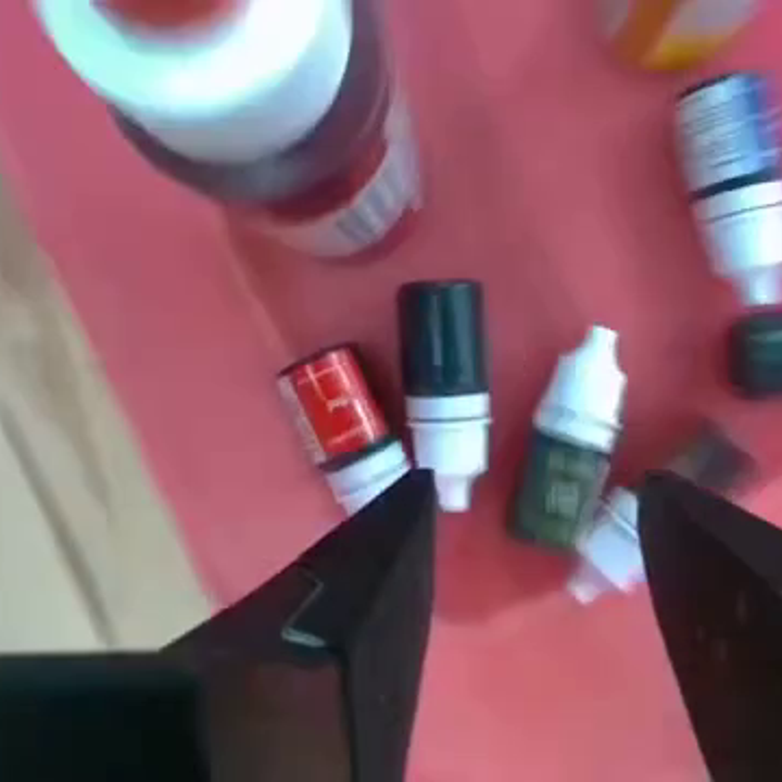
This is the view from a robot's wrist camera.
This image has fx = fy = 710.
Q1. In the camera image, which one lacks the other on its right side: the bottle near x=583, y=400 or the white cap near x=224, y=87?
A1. the bottle

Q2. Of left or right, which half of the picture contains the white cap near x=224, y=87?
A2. left

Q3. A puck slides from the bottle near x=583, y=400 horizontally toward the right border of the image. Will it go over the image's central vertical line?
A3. no

